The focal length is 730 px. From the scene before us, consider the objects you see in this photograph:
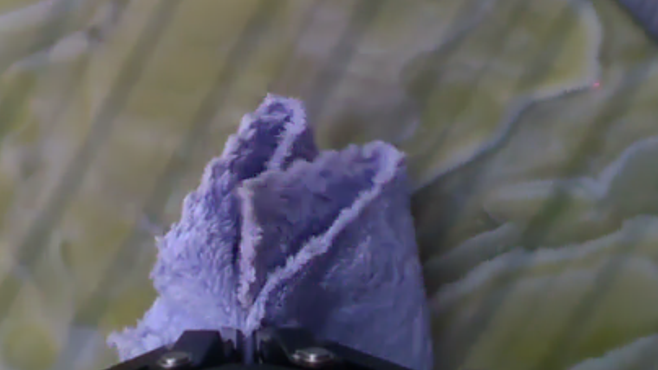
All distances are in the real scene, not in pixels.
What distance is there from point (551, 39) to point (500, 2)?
0.03 m

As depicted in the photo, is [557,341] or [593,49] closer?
[593,49]

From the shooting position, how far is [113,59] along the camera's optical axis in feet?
1.07

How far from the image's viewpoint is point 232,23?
32.7cm

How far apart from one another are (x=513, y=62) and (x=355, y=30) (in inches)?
2.89

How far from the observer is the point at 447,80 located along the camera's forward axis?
1.119 feet

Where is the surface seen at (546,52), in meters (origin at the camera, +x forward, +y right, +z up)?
(0.343, 0.098, 0.060)

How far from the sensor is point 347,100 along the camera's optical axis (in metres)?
0.34

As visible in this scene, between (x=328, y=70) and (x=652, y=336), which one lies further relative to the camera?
(x=652, y=336)

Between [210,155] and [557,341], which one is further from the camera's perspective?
[557,341]

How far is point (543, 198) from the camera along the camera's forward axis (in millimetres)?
356

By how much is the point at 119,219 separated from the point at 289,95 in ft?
0.32

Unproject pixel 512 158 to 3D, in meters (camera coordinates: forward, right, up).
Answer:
(0.351, 0.084, 0.012)

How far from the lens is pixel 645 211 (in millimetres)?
361

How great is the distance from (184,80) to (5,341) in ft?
0.50

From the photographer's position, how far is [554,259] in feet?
1.19

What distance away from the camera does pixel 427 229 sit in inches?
13.94

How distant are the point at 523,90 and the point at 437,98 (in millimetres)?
39

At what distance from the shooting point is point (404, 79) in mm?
339

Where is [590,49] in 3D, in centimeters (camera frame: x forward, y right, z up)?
(34.4, 11.8, 6.2)

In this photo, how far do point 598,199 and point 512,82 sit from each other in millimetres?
69
